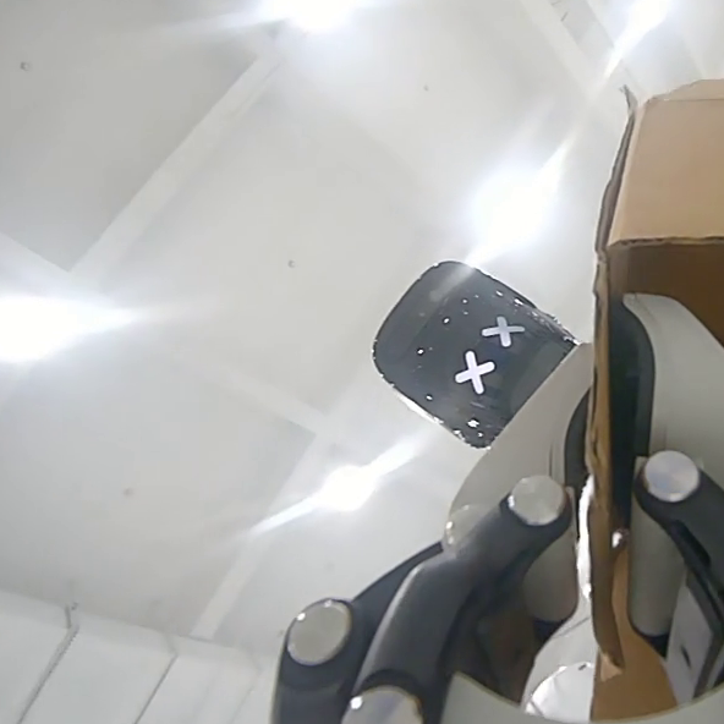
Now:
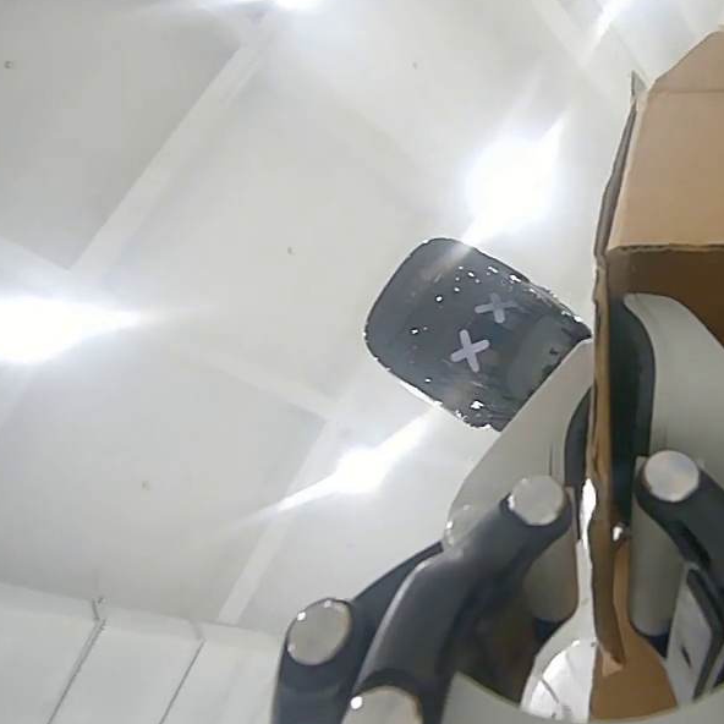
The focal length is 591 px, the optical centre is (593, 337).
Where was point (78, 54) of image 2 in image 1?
[95, 59]
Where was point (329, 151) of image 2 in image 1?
[336, 167]
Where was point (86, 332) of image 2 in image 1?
[81, 333]
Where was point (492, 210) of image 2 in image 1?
[496, 232]
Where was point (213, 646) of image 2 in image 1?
[186, 660]
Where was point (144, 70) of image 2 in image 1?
[159, 78]
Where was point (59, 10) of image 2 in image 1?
[78, 15]
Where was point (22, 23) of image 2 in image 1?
[41, 26]
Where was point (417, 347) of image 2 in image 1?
[422, 366]
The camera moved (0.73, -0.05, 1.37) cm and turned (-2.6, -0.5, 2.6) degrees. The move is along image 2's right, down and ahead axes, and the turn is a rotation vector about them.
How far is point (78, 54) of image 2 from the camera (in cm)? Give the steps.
In image 1: (95, 59)
Lens distortion: too large to triangulate
Depth by eye ≈ 295.5 cm
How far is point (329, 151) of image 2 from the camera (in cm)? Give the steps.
In image 1: (336, 167)
Lens distortion: too large to triangulate
Depth by eye ≈ 351.3 cm
